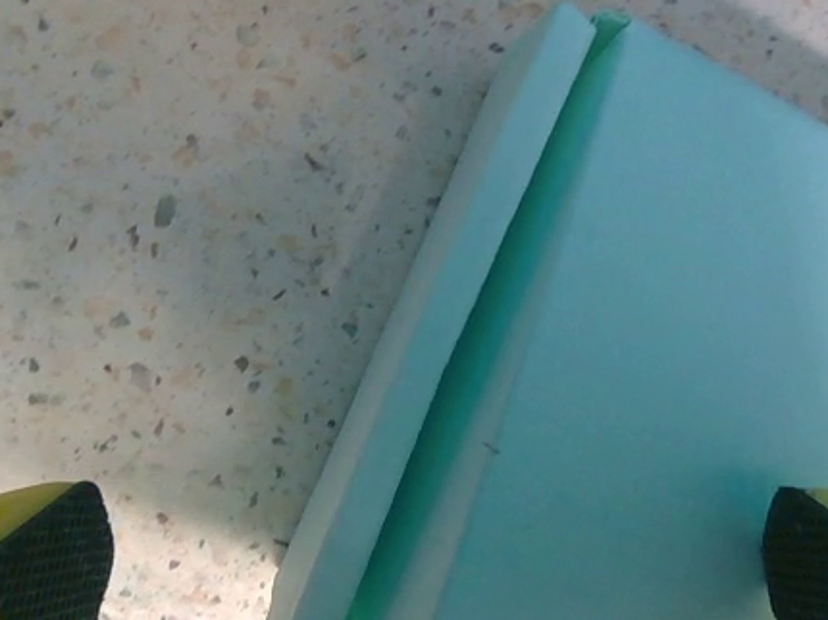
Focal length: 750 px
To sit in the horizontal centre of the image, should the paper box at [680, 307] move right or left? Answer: left
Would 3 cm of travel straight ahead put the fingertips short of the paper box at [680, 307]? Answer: no
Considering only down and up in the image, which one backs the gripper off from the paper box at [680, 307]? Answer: down
